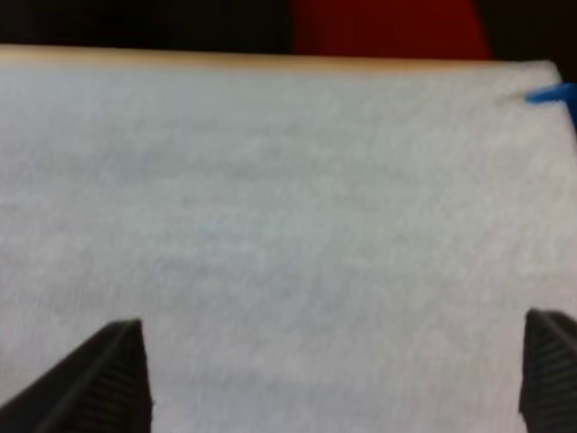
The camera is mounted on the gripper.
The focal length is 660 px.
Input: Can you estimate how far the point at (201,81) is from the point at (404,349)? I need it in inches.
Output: 16.3 inches
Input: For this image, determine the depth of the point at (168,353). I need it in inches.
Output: 16.9 inches
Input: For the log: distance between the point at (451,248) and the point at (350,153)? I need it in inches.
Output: 5.8 inches
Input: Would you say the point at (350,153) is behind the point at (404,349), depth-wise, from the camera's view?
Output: Yes
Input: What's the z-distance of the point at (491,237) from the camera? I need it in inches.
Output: 19.4 inches
